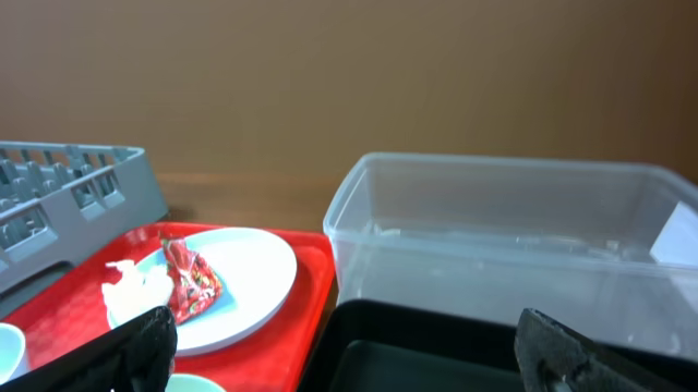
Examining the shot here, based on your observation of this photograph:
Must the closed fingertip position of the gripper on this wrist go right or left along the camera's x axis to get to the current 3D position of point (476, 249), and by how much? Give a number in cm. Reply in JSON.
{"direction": "right", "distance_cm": 9.2}

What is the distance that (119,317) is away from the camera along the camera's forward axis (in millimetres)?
321

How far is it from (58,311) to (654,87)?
791 mm

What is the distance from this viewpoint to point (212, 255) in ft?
1.373

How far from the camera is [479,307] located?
0.276 meters

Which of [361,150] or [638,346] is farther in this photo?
[361,150]

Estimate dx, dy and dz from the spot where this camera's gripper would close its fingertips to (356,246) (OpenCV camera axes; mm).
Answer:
(8, 6, 183)

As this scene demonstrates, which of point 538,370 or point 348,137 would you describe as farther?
point 348,137

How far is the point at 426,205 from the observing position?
1.433 feet

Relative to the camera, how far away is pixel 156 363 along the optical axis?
8.5 centimetres

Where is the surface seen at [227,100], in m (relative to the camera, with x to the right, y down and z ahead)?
(-0.204, -0.163, 0.610)

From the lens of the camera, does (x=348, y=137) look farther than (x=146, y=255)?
Yes

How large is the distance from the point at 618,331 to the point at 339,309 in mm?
207

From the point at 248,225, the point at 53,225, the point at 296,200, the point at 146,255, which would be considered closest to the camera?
the point at 53,225

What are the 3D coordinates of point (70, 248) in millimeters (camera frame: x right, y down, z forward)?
(-317, 62, 403)

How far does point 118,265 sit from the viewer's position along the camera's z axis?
14.56 inches

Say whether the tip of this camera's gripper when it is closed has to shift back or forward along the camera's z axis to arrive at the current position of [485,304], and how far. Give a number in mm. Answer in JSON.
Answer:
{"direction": "forward", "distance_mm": 177}

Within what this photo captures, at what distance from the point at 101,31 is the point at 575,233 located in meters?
0.769

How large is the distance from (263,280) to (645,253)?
39.2 centimetres

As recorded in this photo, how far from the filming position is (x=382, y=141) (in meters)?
0.598

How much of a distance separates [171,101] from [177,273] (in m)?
0.384

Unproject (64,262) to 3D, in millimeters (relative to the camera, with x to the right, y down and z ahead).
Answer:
(-319, 77, 398)

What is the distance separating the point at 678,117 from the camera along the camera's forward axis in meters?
0.506

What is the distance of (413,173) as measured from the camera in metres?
0.417

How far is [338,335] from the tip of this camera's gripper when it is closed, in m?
0.207

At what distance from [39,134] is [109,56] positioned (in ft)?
0.865

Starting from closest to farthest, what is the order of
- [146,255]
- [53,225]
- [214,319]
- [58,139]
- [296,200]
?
[214,319] < [53,225] < [146,255] < [296,200] < [58,139]
